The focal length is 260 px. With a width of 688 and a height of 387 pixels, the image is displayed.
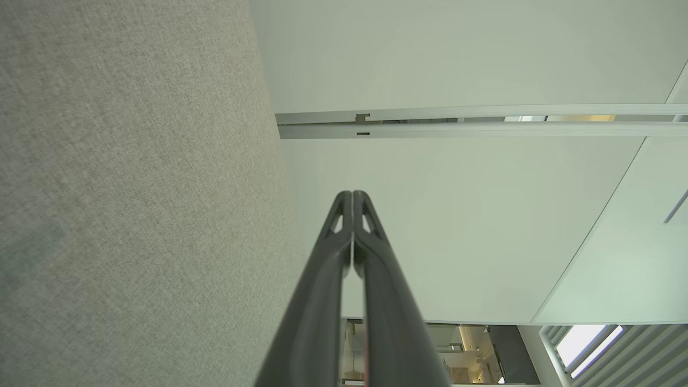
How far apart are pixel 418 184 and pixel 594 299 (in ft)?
2.964

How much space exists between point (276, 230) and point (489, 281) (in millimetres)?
926

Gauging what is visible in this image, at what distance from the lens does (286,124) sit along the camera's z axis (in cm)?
71.3

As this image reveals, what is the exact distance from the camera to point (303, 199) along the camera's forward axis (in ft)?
2.751

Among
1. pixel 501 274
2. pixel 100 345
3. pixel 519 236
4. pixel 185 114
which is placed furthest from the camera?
pixel 501 274

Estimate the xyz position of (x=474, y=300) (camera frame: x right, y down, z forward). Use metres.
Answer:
(0.523, 0.467, 1.034)

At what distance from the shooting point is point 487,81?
2.009 feet

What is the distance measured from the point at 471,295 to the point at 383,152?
70.9cm

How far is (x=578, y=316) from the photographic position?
1041mm

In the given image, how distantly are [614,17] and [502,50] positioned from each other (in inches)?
9.63

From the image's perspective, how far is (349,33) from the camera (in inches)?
22.78

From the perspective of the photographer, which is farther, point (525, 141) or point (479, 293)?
point (479, 293)

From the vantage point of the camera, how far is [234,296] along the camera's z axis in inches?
10.05

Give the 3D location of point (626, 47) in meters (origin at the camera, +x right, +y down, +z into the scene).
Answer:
(0.638, -0.311, 0.550)

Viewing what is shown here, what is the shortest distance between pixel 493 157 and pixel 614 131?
302mm

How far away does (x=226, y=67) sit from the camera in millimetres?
251

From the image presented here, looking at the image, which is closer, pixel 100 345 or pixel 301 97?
pixel 100 345

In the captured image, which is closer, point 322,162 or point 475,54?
point 475,54

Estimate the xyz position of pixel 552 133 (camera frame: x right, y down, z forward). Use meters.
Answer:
(0.537, -0.133, 0.658)

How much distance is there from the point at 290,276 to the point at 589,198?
88.0 centimetres

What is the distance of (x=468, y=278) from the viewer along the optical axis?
0.966 metres

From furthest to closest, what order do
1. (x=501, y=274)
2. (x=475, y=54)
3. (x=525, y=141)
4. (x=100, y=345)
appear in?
(x=501, y=274)
(x=525, y=141)
(x=475, y=54)
(x=100, y=345)

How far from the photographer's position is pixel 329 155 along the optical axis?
2.466 feet
